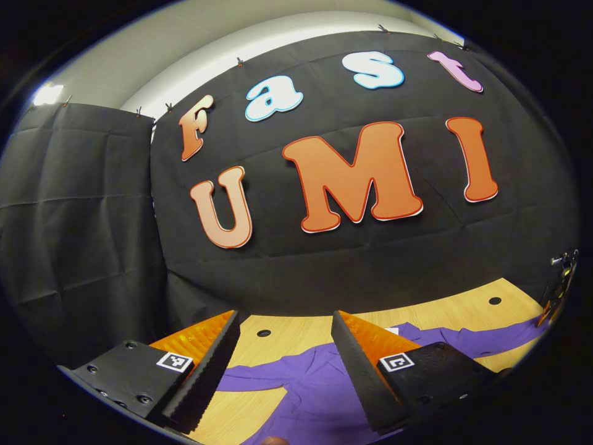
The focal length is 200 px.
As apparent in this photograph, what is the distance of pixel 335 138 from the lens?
541 mm

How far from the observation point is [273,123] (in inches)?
24.09

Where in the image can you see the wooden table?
[285,337]

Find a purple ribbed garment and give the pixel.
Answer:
[310,383]

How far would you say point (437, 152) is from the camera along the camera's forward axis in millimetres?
418

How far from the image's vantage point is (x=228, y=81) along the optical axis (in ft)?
2.147

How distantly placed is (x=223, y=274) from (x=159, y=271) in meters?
0.408

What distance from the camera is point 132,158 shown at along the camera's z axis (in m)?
0.751

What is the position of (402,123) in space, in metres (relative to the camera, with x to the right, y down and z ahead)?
(0.318, -0.333, 0.456)

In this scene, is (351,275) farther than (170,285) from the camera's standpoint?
No

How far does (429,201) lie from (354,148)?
0.941 ft

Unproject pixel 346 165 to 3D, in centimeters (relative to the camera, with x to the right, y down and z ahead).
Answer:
(14.5, -18.8, 53.9)

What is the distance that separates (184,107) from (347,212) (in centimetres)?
102.1

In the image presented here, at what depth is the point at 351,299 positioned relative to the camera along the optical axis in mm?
654

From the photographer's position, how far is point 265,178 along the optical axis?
64.4 centimetres

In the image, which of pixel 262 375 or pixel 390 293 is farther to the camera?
pixel 390 293

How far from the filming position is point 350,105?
20.04 inches

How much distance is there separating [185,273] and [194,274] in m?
0.074

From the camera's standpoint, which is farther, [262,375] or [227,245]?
[227,245]
